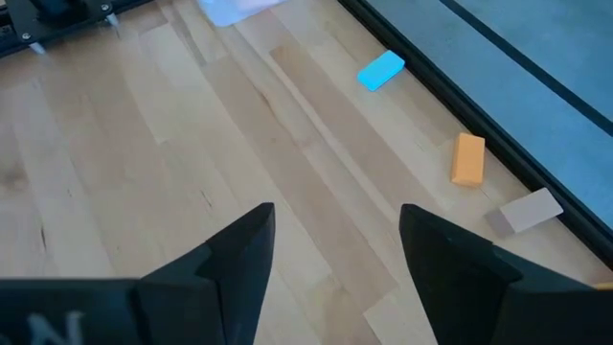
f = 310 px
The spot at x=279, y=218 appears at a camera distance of 34.2 cm.
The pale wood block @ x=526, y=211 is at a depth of 31.8 cm.
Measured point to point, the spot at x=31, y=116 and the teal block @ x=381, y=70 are 45.5 cm apart.
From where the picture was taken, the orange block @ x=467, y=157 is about 36.1 cm away.
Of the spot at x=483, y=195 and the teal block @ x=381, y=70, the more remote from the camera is the teal block @ x=381, y=70.
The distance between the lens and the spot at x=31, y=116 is 39.0 cm.
